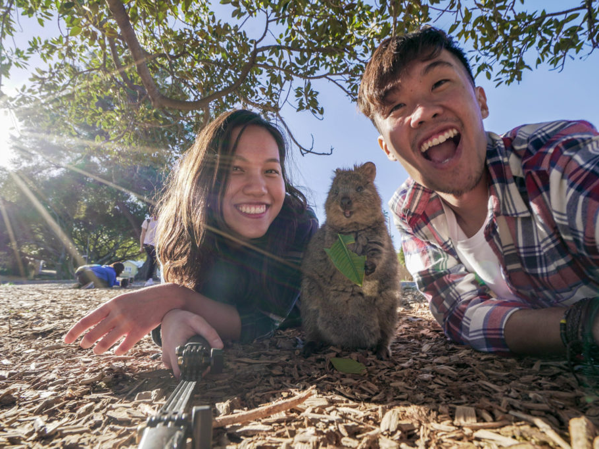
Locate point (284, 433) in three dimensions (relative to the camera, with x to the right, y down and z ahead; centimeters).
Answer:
(-7, 95, 150)

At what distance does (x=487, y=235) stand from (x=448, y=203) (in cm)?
45

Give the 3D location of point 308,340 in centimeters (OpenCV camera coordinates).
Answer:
(8, 104, 294)

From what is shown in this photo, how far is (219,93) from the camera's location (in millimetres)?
5034

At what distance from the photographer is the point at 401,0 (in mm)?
3423

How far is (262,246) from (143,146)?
546cm

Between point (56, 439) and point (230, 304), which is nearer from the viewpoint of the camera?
point (56, 439)

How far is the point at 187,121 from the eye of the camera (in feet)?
21.7

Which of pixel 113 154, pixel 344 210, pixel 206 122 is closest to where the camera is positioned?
pixel 344 210

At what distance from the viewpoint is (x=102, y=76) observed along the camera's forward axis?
5992 millimetres

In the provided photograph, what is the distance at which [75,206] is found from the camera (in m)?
23.7

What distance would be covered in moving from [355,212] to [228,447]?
7.26ft

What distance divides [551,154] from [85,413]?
10.2 feet

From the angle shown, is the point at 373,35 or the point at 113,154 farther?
the point at 113,154

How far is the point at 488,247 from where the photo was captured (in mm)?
2602

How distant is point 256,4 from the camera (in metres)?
4.18

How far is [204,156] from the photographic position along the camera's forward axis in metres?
2.92

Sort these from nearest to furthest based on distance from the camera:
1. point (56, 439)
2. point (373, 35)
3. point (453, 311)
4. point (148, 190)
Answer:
point (56, 439), point (453, 311), point (373, 35), point (148, 190)

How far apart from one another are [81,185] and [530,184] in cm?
2719

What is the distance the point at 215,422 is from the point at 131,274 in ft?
91.2

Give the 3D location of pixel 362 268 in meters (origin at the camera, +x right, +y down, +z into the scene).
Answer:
(0.45, 0.32, 2.36)

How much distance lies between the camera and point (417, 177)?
267 cm

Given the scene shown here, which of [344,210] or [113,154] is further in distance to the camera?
[113,154]
